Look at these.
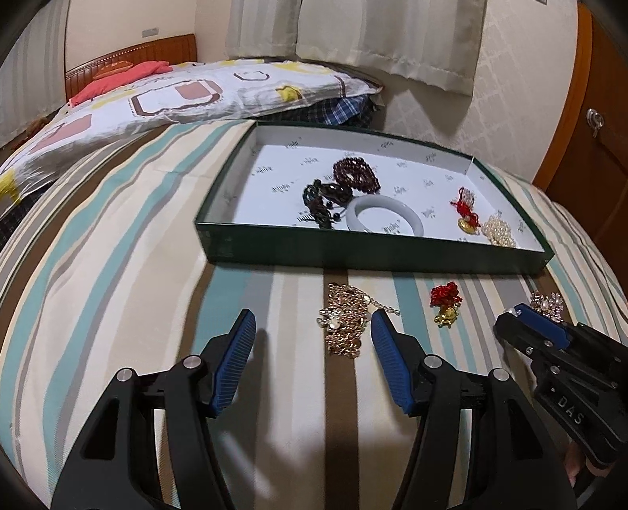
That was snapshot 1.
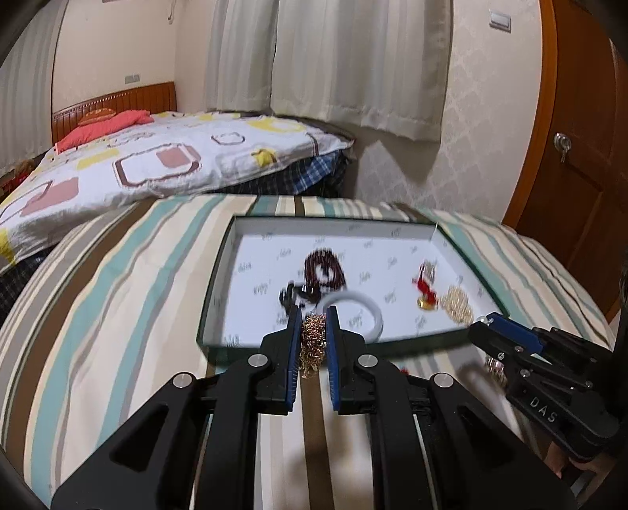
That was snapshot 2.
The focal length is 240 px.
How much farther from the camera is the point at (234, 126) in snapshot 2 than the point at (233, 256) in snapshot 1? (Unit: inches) 28.3
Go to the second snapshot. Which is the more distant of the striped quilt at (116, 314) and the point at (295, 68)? point at (295, 68)
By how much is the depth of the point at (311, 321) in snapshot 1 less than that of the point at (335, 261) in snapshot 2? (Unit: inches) 6.6
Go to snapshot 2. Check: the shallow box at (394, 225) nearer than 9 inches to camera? no
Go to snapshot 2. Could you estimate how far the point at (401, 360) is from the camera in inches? 8.3
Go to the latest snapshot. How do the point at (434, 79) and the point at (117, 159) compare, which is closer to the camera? point at (117, 159)
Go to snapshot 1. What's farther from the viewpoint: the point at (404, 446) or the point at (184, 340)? point at (184, 340)
